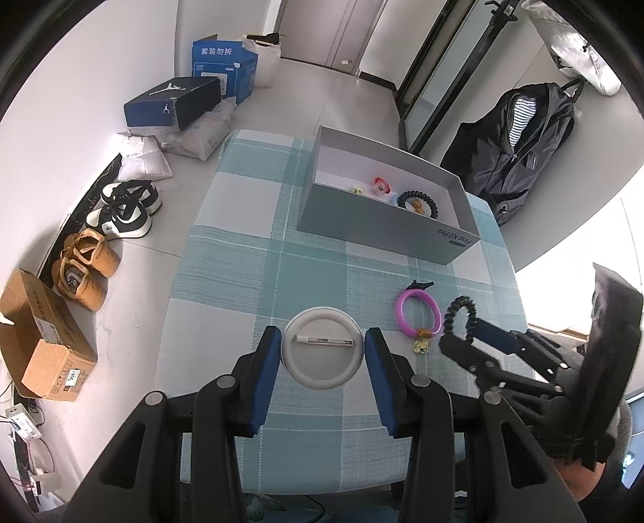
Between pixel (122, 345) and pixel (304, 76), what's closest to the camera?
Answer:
pixel (122, 345)
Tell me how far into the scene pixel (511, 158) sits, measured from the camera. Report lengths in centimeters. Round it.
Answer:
37 centimetres
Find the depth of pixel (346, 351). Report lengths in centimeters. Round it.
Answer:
12 centimetres
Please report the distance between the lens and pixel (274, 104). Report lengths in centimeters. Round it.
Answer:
111 centimetres
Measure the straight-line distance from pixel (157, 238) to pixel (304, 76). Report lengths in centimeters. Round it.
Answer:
167 centimetres
